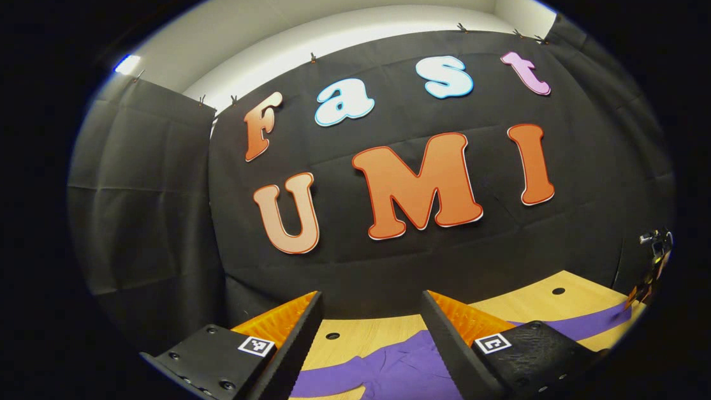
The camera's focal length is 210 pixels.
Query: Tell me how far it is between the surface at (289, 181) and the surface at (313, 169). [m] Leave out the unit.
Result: 0.122
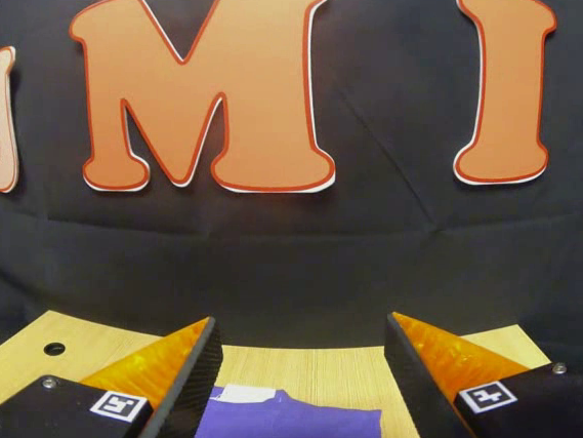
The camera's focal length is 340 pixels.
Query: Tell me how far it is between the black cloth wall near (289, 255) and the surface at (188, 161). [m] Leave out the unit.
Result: 0.201
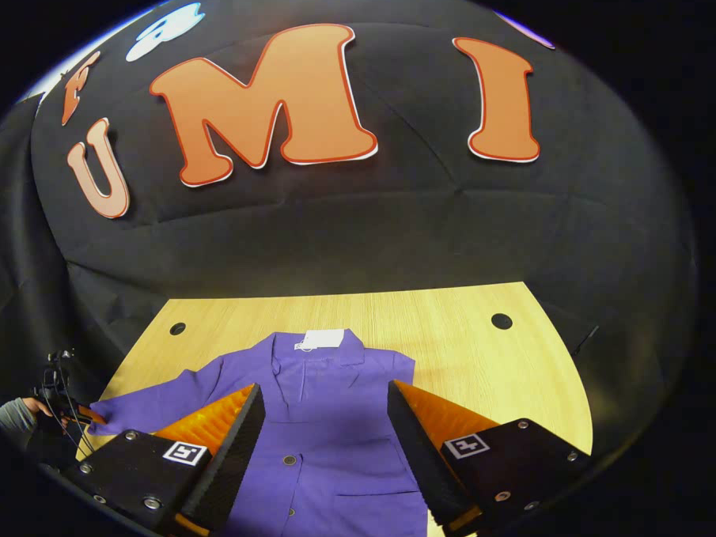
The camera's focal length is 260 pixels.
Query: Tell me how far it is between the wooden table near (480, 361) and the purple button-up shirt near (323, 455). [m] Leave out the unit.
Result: 0.342
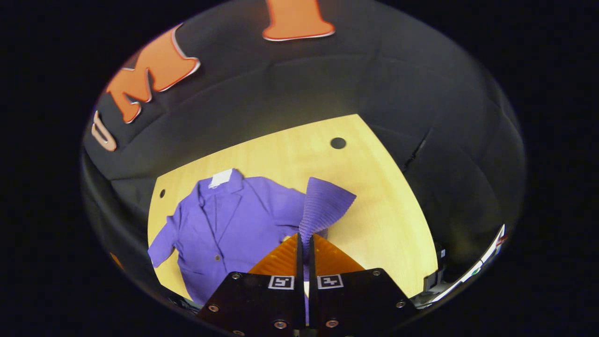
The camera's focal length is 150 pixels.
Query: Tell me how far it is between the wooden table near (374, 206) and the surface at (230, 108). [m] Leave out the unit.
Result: 0.502
